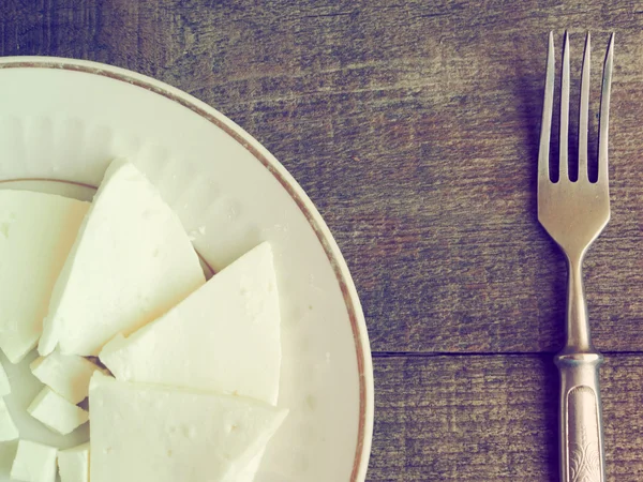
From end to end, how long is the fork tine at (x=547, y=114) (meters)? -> 0.051 meters
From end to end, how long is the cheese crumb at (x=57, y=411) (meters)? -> 0.018 meters
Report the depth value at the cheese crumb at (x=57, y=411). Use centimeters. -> 27.4 centimeters
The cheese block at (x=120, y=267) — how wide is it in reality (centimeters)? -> 3.9 centimeters
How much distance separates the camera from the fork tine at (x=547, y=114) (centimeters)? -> 29.1 centimeters
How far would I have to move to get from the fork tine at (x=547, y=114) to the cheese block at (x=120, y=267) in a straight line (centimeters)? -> 15.3 centimeters
